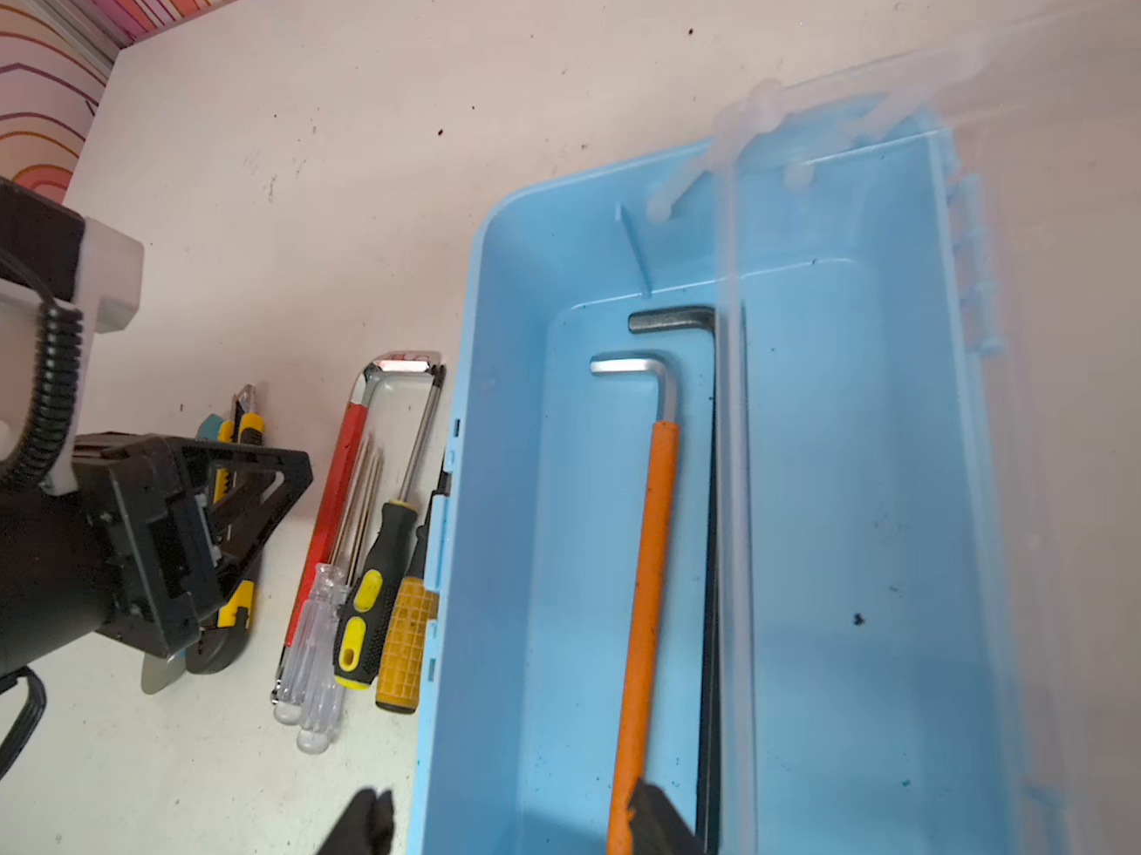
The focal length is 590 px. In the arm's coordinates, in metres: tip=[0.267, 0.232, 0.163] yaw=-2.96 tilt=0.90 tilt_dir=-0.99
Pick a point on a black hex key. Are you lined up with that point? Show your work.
Black hex key: pixel (672, 320)
Where the gripper would land, going straight down: (663, 754)
Error right in the picture ≈ 0.022 m
Error up in the picture ≈ 0.167 m
Picture right, in the arm's axes = (cos(yaw), sin(yaw)) = (cos(-2.96), sin(-2.96)) = (-0.984, -0.181)
Picture up, in the arm's axes = (-sin(yaw), cos(yaw)) = (0.181, -0.984)
Move = error right · picture right + error up · picture up = 0.022 · (-0.984, -0.181) + 0.167 · (0.181, -0.984) = (0.009, -0.168) m
New position = tip + move = (0.267, 0.232) + (0.009, -0.168) = (0.276, 0.064) m
Distance to move = √(0.009² + (-0.168)²) = 0.168 m
Lined up (within 0.02 m)? 0.168 ≥ 0.02, so no
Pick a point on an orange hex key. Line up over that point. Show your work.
Orange hex key: pixel (644, 616)
Where the gripper would land, going straight down: (663, 754)
Error right in the picture ≈ -0.002 m
Error up in the picture ≈ 0.047 m
Picture right, in the arm's axes = (cos(yaw), sin(yaw)) = (cos(-2.96), sin(-2.96)) = (-0.984, -0.181)
Picture up, in the arm's axes = (-sin(yaw), cos(yaw)) = (0.181, -0.984)
Move = error right · picture right + error up · picture up = -0.002 · (-0.984, -0.181) + 0.047 · (0.181, -0.984) = (0.010, -0.046) m
New position = tip + move = (0.267, 0.232) + (0.010, -0.046) = (0.277, 0.186) m
Distance to move = √(0.010² + (-0.046)²) = 0.047 m
Lined up already (within 0.02 m)? 0.047 ≥ 0.02, so no
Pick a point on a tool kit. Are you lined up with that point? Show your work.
Tool kit: pixel (543, 553)
Where the gripper would land, going straight down: (663, 754)
Error right in the picture ≈ -0.045 m
Error up in the picture ≈ 0.076 m
Picture right, in the arm's axes = (cos(yaw), sin(yaw)) = (cos(-2.96), sin(-2.96)) = (-0.984, -0.181)
Picture up, in the arm's axes = (-sin(yaw), cos(yaw)) = (0.181, -0.984)
Move = error right · picture right + error up · picture up = -0.045 · (-0.984, -0.181) + 0.076 · (0.181, -0.984) = (0.058, -0.067) m
New position = tip + move = (0.267, 0.232) + (0.058, -0.067) = (0.325, 0.165) m
Distance to move = √(0.058² + (-0.067)²) = 0.089 m
Lined up (within 0.02 m)? 0.089 ≥ 0.02, so no
